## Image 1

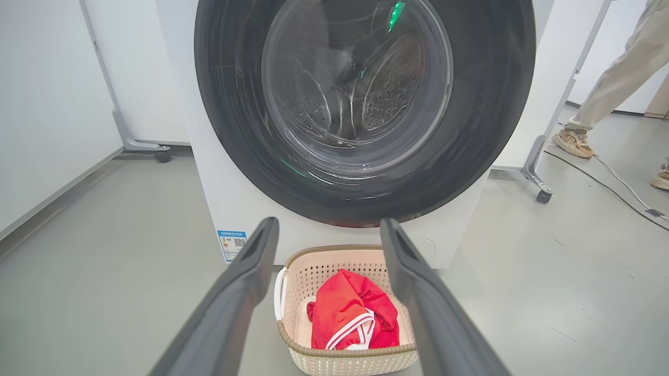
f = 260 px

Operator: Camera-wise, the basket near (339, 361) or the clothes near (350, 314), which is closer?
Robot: The basket.
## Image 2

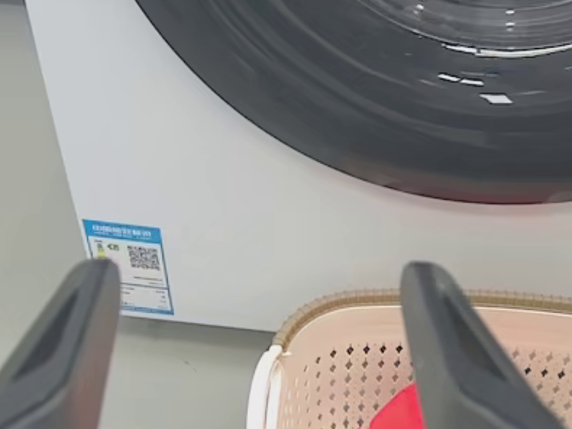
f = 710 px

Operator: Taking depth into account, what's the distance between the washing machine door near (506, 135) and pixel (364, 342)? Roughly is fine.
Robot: Approximately 18 cm.
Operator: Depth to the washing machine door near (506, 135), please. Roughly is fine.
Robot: Approximately 40 cm.
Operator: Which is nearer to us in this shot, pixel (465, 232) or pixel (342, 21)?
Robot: Pixel (342, 21).
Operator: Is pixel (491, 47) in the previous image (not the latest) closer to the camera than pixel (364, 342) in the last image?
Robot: Yes.
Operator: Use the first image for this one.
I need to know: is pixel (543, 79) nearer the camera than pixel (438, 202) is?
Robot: No.
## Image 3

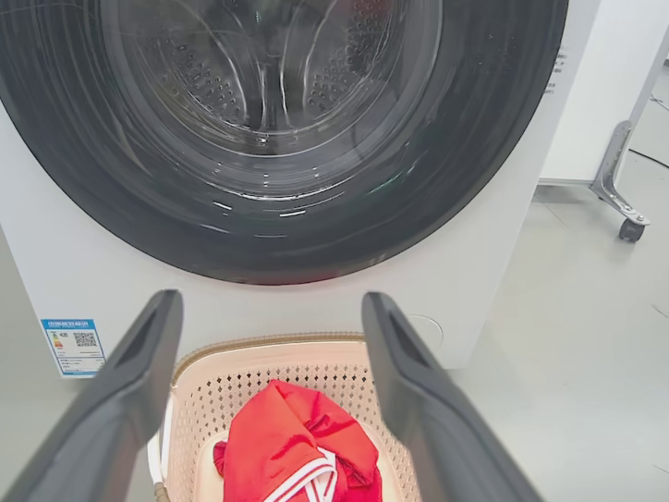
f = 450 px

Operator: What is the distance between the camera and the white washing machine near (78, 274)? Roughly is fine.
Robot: Approximately 48 cm.
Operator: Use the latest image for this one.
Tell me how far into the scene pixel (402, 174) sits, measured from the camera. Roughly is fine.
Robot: Approximately 43 cm.
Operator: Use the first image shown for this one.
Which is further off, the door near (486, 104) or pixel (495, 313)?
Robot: Pixel (495, 313).
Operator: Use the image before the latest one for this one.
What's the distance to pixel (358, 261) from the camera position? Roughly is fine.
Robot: Approximately 54 cm.
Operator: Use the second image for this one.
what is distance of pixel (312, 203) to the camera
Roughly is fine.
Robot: Approximately 51 cm.
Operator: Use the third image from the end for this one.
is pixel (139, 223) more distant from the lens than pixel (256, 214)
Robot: Yes.
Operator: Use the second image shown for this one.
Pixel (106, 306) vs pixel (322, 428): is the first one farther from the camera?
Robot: No.
